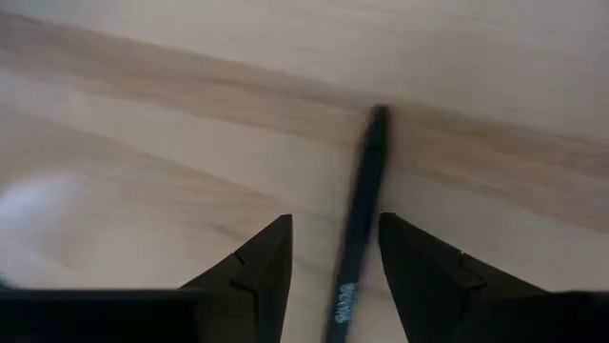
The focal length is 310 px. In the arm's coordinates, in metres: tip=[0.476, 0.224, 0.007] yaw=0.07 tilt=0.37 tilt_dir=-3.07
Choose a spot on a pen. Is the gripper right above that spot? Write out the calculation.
Pen: pixel (357, 257)
Going straight down, the gripper lands at: (342, 212)
Gap right in the picture ≈ 0.007 m
Gap up in the picture ≈ -0.018 m
Picture right, in the arm's axes = (cos(yaw), sin(yaw)) = (cos(0.07), sin(0.07)) = (0.998, 0.070)
Picture up, in the arm's axes = (-sin(yaw), cos(yaw)) = (-0.070, 0.998)
Move = gap right * picture right + gap up * picture up = 0.007 * (0.998, 0.070) + (-0.018) * (-0.070, 0.998) = (0.008, -0.017) m
Target = tip + move = (0.476, 0.224) + (0.008, -0.017) = (0.484, 0.207) m
Distance to move = sqrt(0.008^2 + (-0.017)^2) = 0.019 m
Lined up (within 0.02 m)? 0.019 < 0.02, so yes
